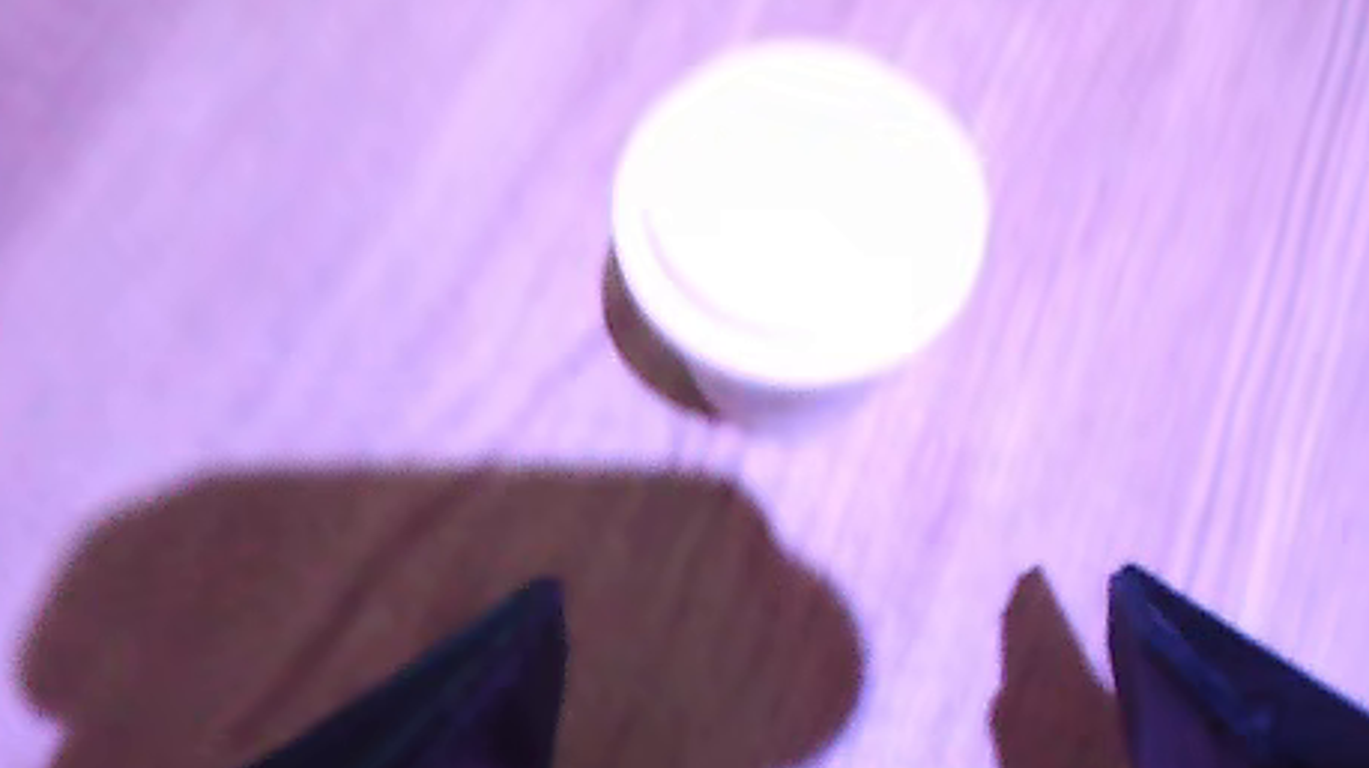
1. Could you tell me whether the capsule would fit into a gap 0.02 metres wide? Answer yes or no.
no
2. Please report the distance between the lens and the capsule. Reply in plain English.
Roughly 0.132 metres.
